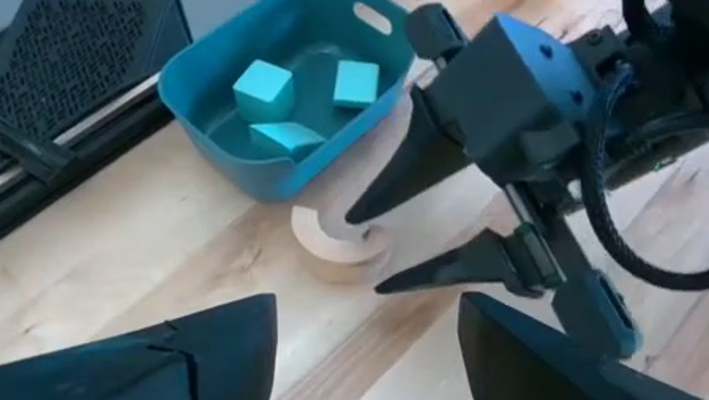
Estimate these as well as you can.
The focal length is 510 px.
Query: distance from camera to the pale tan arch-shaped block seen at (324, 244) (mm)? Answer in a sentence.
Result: Measured from the camera, the pale tan arch-shaped block seen at (324, 244) is 300 mm away.
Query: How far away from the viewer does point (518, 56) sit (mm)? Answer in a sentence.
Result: Relative to the camera, point (518, 56) sits at a depth of 197 mm.
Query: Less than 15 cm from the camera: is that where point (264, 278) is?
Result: no
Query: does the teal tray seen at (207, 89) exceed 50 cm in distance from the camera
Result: no
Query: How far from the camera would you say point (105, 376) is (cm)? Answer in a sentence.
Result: Point (105, 376) lies at roughly 5.0 cm from the camera.
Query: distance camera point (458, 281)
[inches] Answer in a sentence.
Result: Looking through the camera, point (458, 281) is about 9.2 in away.
